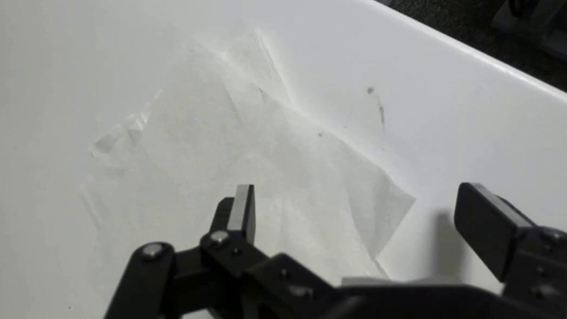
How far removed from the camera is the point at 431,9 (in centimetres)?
99.5

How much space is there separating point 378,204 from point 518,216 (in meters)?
0.066

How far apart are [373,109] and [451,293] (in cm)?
11.5

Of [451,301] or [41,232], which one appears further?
[41,232]

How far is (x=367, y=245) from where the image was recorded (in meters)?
0.186

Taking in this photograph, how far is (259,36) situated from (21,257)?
271mm

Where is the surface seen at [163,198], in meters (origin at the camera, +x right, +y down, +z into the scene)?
(-0.078, 0.026, 0.240)

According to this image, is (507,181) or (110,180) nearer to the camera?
(507,181)

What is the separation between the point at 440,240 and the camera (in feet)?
0.569

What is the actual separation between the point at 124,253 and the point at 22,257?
11.7 cm

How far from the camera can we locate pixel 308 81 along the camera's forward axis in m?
0.198

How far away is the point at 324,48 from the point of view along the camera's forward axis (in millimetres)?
194

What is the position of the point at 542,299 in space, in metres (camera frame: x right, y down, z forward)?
(0.056, 0.030, 0.082)

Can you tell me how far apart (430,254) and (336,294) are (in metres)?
0.109

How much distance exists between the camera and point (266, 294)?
87mm

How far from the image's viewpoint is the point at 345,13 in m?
0.189

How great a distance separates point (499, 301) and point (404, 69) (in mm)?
125

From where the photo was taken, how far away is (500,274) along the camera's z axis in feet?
0.417

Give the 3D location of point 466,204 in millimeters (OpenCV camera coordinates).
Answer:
(75, 18, 152)

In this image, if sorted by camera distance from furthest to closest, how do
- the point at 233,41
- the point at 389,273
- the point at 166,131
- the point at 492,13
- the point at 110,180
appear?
the point at 492,13 → the point at 110,180 → the point at 166,131 → the point at 233,41 → the point at 389,273

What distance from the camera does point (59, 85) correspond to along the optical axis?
0.923 ft

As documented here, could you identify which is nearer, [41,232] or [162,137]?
[162,137]

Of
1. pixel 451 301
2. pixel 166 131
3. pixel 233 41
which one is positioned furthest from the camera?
pixel 166 131
